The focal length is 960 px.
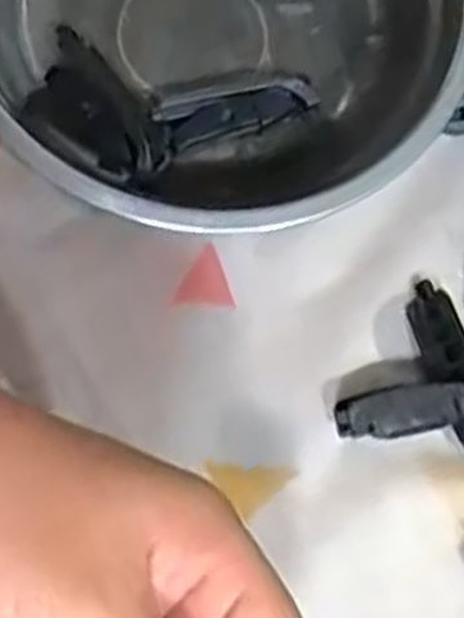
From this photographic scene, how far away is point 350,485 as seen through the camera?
366 mm

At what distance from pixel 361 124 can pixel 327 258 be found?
0.180ft

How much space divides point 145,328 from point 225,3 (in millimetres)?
153

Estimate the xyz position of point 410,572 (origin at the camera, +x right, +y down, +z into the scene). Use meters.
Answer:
(0.064, 0.094, 0.364)

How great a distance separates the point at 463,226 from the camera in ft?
1.336

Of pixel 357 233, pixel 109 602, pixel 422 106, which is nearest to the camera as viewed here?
pixel 109 602

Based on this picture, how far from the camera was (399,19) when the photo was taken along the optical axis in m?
0.403

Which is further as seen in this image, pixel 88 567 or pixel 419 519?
pixel 419 519

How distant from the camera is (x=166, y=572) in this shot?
20.3 cm

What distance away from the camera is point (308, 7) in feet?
1.366

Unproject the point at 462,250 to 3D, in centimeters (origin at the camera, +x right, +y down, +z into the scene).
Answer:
(9.4, -2.5, 40.5)

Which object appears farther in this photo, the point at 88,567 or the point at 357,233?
the point at 357,233

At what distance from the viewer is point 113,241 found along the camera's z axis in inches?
14.66

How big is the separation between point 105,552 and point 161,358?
0.170 metres

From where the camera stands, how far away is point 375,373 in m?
0.382

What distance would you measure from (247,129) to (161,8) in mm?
69

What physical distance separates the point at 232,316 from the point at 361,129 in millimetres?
89

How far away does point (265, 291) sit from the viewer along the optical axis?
0.377 meters

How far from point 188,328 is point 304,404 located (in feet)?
0.171

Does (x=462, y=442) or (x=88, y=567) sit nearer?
(x=88, y=567)

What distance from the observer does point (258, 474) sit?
14.04 inches

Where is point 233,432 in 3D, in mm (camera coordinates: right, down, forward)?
(0, 45, 360)

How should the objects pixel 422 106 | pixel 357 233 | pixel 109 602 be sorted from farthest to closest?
pixel 357 233, pixel 422 106, pixel 109 602
